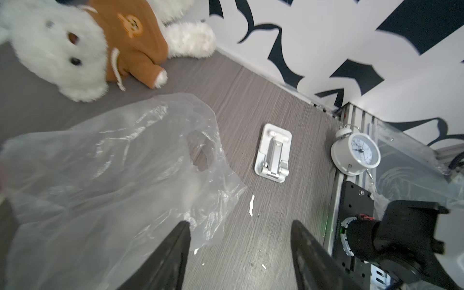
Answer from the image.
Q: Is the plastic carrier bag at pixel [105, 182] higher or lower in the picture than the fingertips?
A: higher
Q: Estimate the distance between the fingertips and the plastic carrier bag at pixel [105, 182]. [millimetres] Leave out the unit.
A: 273
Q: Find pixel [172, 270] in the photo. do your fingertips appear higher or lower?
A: higher
